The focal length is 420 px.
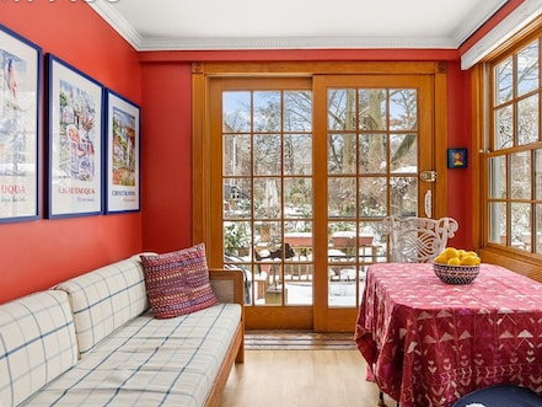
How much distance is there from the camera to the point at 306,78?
12.3 feet

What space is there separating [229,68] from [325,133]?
3.33ft

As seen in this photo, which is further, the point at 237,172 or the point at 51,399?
the point at 237,172

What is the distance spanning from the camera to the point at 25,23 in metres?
2.15

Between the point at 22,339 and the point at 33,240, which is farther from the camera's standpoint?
the point at 33,240

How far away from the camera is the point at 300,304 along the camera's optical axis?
376 cm

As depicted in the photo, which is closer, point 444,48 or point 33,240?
point 33,240

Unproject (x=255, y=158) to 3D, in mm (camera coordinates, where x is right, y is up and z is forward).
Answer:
(-137, 409, 3780)

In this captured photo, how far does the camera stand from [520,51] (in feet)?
9.16

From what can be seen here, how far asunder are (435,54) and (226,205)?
226 cm

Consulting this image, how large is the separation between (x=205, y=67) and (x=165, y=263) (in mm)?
1835

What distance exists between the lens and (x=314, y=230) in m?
3.67

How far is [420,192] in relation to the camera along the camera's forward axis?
360cm

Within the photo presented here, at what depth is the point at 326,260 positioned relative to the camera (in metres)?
3.65

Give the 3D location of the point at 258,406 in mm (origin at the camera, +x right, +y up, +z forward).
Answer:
(-69, -1191, 2413)

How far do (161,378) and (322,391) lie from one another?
122 cm

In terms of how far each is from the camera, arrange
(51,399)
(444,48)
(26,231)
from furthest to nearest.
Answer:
(444,48), (26,231), (51,399)

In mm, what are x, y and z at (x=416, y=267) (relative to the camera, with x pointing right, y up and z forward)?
(875, -385, 2439)

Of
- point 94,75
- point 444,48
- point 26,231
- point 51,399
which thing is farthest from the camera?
point 444,48

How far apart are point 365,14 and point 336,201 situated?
150 cm

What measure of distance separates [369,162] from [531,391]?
239 centimetres

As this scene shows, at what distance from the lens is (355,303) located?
3673 millimetres

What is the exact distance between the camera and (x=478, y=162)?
331cm
